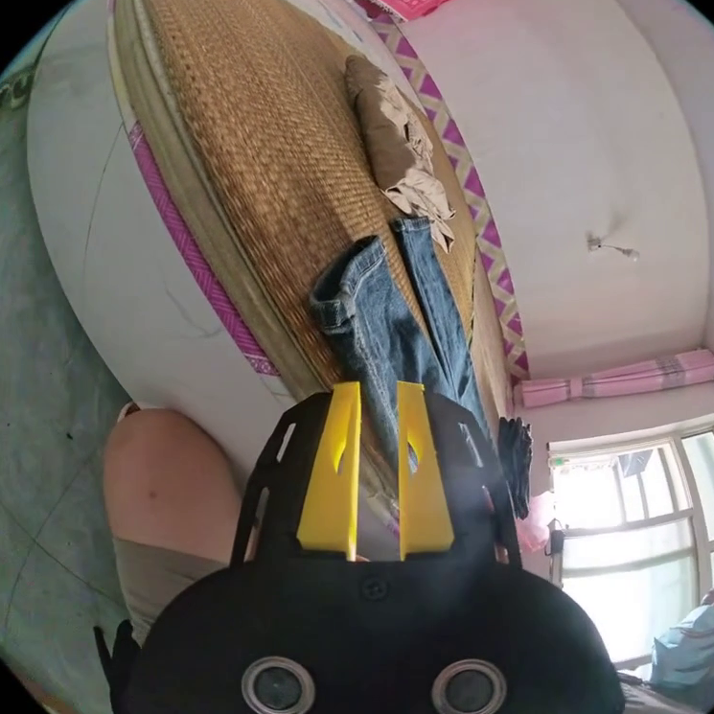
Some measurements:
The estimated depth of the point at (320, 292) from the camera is 22 centimeters.
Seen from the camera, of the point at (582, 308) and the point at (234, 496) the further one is the point at (582, 308).
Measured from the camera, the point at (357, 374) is 23 centimeters away.
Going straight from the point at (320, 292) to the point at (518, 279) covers 263 centimeters.
